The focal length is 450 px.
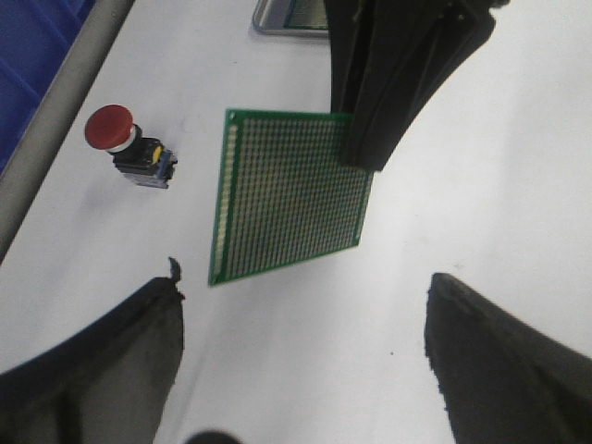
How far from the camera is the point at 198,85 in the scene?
1.434 feet

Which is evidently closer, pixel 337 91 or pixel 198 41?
pixel 337 91

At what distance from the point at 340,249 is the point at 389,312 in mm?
150

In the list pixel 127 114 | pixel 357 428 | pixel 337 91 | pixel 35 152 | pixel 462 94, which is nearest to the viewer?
pixel 337 91

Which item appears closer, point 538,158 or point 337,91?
point 337,91

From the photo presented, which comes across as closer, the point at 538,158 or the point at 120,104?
the point at 538,158

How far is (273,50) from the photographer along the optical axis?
43.8cm

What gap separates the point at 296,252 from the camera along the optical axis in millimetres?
168

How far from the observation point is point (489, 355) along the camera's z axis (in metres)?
0.080

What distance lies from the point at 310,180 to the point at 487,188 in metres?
0.223

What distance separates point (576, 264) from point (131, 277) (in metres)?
0.324

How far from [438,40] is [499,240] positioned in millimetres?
199

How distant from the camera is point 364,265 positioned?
1.096 ft

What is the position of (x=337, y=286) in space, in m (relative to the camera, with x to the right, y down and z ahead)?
(0.029, 0.061, 0.332)

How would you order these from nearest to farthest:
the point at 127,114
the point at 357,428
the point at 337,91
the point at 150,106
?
1. the point at 337,91
2. the point at 357,428
3. the point at 127,114
4. the point at 150,106

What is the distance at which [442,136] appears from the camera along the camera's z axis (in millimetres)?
363

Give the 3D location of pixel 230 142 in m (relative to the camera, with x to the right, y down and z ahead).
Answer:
(-0.019, -0.017, 0.130)

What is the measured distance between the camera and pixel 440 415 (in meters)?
0.285

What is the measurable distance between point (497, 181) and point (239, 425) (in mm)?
251

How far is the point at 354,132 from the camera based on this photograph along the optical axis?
6.41 inches

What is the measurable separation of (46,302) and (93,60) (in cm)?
23.4

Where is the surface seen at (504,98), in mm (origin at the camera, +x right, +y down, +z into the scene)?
(165, -83, 365)

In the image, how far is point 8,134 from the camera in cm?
38.7
